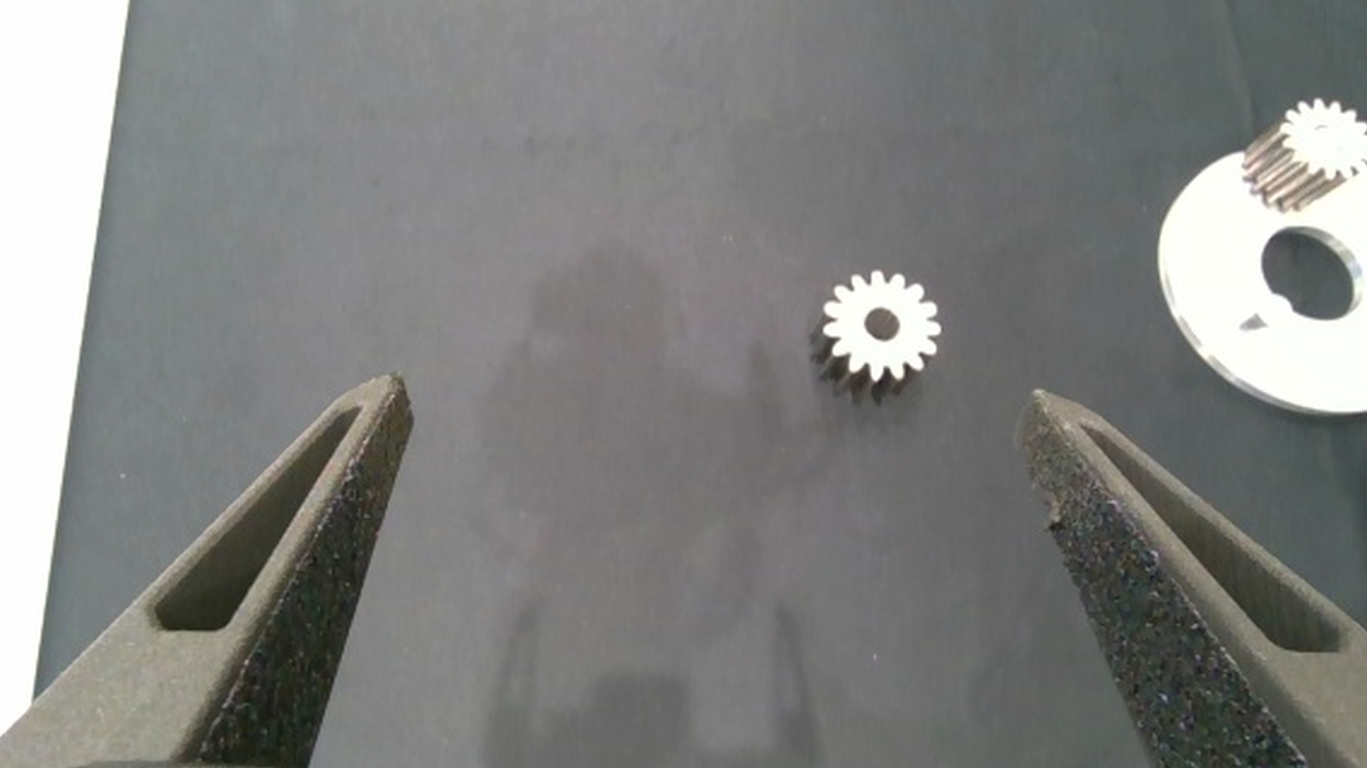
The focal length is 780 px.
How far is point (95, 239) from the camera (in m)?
0.373
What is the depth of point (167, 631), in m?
0.075
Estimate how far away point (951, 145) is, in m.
0.398
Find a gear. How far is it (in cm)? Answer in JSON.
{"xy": [872, 340], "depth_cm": 33.4}
